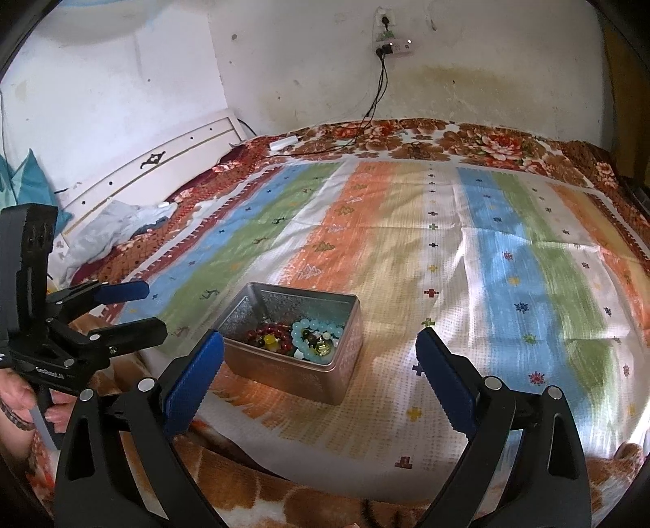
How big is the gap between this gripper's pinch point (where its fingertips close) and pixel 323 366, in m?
0.071

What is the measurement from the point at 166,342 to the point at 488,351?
0.433 metres

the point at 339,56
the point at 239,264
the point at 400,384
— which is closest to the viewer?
the point at 400,384

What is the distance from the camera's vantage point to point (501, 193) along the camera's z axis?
1.655 ft

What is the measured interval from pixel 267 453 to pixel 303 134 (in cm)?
127.3

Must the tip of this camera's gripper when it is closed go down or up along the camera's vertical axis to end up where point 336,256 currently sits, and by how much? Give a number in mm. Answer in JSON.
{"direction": "up", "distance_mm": 52}

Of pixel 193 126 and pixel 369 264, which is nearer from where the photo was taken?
pixel 369 264

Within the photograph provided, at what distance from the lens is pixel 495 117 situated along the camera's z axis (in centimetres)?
76.1

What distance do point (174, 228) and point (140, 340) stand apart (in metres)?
0.668

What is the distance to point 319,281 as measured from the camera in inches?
14.92

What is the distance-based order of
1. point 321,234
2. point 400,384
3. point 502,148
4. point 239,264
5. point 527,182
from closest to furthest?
point 400,384
point 239,264
point 321,234
point 527,182
point 502,148

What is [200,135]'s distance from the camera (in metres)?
1.052

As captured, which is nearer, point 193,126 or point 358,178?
point 358,178

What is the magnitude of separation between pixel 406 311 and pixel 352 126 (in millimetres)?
1035

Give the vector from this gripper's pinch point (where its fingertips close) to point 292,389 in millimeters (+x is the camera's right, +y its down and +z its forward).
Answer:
(-33, 87, 98)

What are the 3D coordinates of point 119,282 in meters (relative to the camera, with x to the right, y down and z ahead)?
(-0.495, 0.038, 0.456)

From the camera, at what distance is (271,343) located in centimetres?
29.5

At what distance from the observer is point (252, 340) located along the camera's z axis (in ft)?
0.969

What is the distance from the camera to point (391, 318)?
29.7 cm

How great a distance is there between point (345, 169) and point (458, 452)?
765mm

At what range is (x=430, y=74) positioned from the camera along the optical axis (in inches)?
30.31

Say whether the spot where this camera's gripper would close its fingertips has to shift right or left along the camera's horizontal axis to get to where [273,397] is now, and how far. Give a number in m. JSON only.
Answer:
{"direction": "left", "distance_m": 0.054}

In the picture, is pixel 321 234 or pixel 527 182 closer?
pixel 321 234

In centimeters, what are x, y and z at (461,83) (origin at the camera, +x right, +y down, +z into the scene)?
(59.3, -78.8, 73.3)

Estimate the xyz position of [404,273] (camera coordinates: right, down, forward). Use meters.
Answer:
(0.121, 0.010, 0.363)

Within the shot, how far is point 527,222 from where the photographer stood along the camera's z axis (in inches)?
15.43

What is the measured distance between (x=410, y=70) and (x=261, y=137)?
2.728 ft
